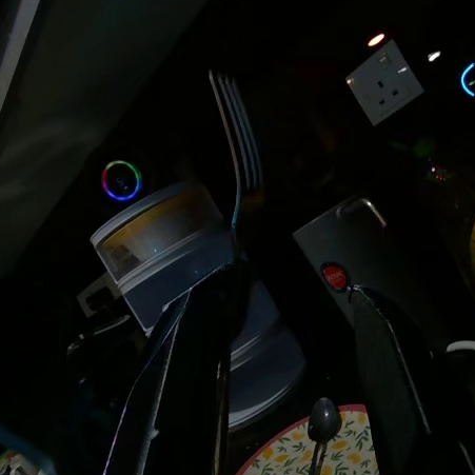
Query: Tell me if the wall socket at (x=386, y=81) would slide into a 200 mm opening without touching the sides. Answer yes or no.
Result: Yes.
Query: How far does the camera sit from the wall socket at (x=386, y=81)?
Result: About 0.574 m from the camera.
